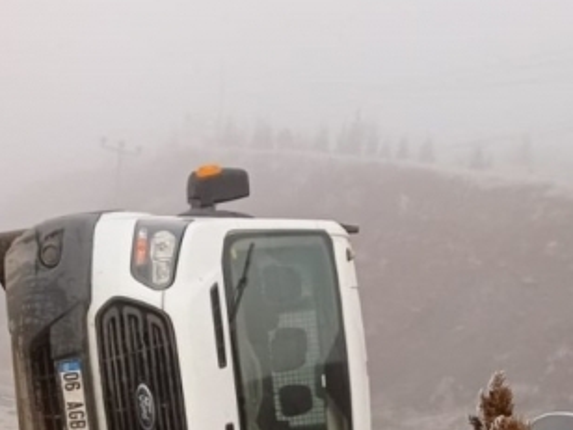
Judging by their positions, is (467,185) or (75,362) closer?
(75,362)

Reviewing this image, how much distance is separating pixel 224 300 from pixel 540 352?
3135cm

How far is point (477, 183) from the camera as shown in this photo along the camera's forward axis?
53.9 m

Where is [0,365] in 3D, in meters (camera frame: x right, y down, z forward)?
(-11.70, 6.18, 50.97)

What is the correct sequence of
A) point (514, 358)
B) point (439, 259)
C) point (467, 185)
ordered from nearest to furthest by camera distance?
point (514, 358) < point (439, 259) < point (467, 185)

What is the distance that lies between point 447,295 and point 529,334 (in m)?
5.24

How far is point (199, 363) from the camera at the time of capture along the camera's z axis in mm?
5619

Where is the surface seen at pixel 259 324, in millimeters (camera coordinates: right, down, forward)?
(-129, 520, 5952)

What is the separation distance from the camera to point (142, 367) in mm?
5649

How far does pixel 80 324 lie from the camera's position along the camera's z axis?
5768 mm

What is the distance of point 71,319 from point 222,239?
80 cm

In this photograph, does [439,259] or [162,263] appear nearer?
[162,263]

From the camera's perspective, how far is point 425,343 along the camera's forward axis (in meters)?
39.5

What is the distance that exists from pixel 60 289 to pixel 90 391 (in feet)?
1.67

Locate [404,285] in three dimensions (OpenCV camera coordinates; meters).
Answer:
(4.12, 2.47, 44.20)

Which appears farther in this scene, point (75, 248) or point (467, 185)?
point (467, 185)

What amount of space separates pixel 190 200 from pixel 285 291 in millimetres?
958

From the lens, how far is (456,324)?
40044 mm

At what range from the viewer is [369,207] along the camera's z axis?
54.9m

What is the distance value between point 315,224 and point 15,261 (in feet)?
4.99

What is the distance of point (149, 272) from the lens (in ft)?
18.9

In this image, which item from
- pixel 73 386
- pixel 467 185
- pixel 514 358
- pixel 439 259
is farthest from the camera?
pixel 467 185

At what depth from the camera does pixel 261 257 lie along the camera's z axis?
6048mm
